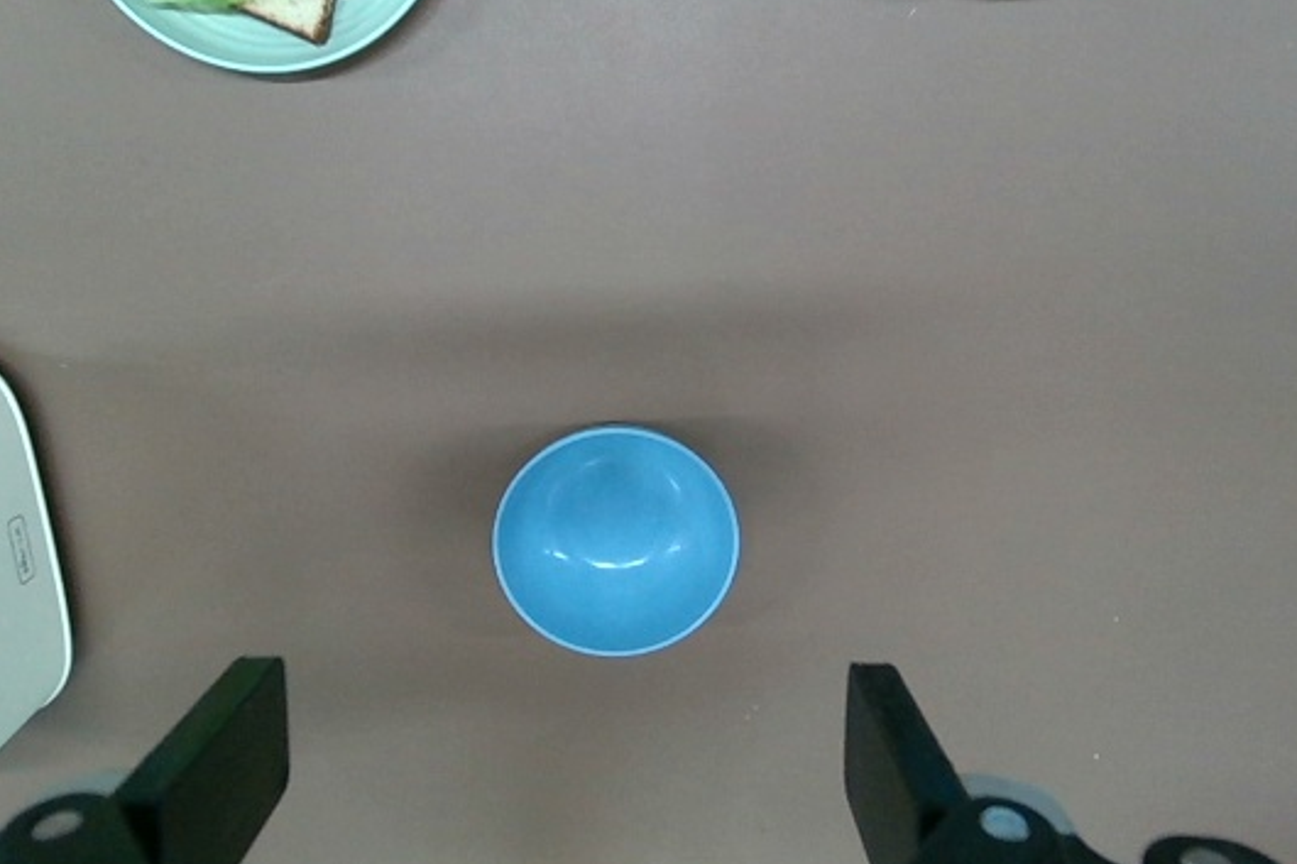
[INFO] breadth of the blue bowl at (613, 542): 13.6 centimeters
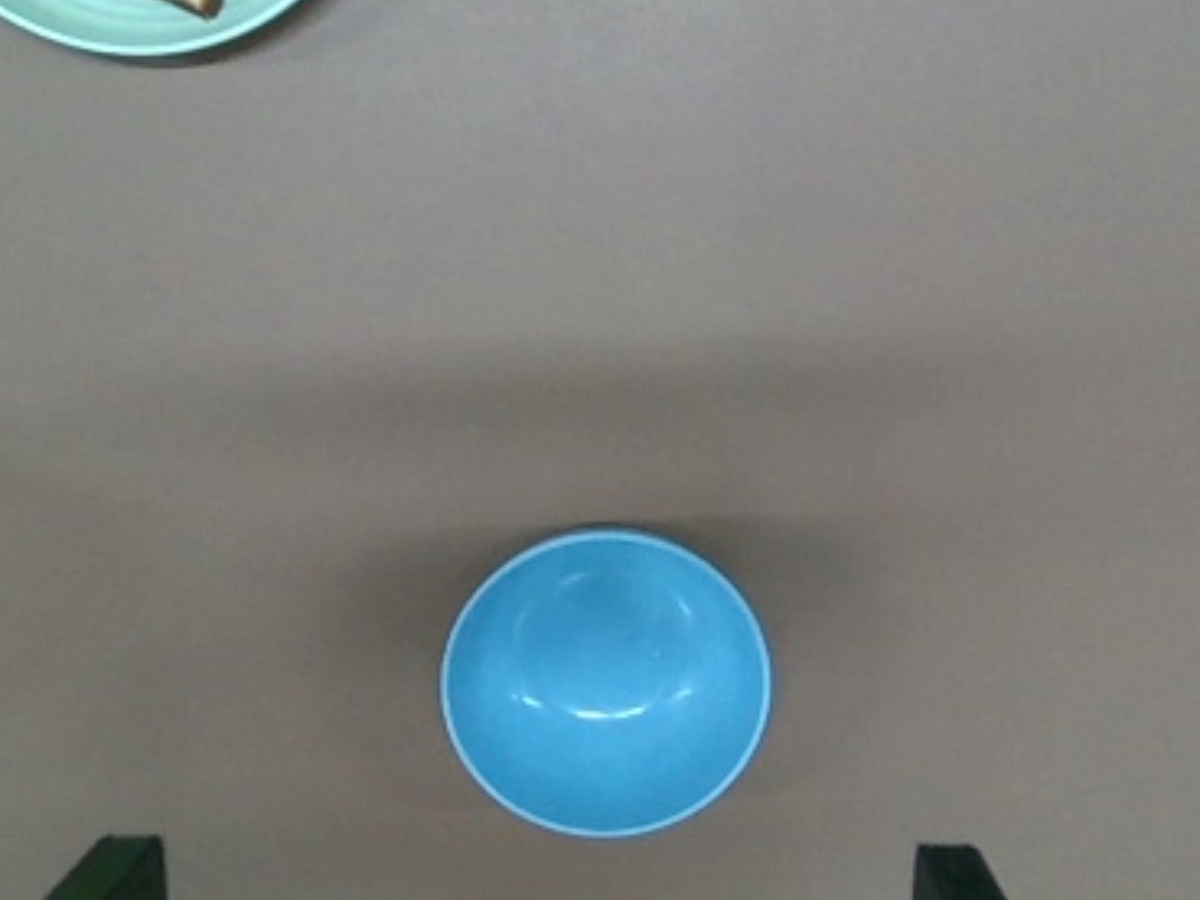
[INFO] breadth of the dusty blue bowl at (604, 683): 13.5 centimeters
